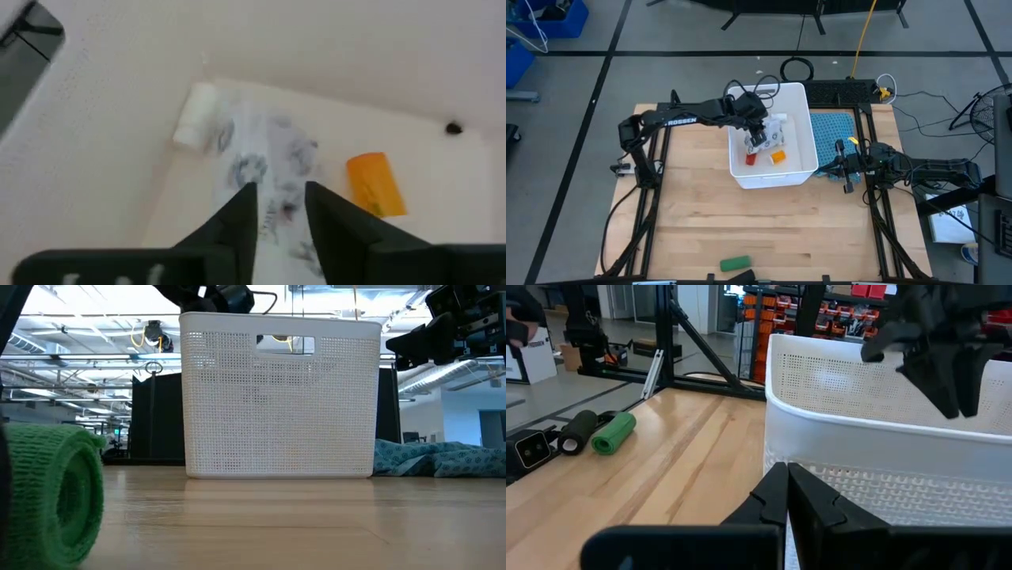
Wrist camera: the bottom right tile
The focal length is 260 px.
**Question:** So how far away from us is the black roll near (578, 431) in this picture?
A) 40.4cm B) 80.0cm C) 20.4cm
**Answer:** A

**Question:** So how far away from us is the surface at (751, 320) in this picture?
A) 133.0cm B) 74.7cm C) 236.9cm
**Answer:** C

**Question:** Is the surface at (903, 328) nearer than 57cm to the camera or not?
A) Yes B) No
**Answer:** A

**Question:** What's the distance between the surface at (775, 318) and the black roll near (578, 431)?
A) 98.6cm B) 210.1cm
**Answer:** B

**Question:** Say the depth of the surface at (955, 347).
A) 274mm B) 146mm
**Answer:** A

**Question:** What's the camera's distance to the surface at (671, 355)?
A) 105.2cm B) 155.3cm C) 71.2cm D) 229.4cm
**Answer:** C

